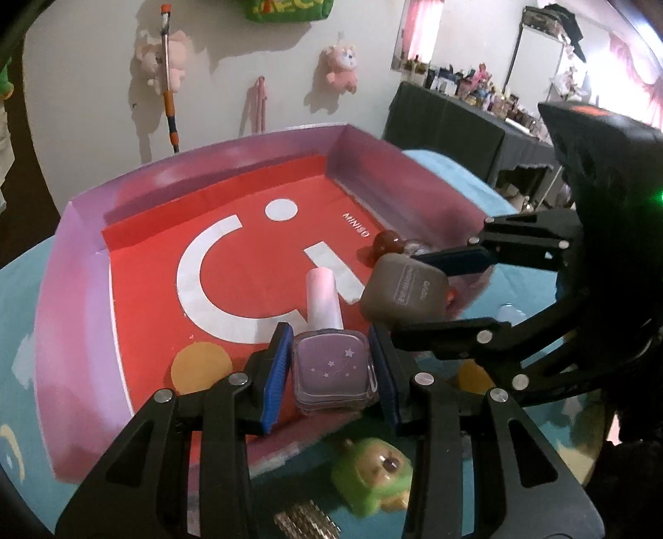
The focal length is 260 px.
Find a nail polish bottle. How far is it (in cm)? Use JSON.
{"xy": [332, 363], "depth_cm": 9.8}
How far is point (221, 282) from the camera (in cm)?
18.3
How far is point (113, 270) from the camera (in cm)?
16.9
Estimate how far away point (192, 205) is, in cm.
21.3
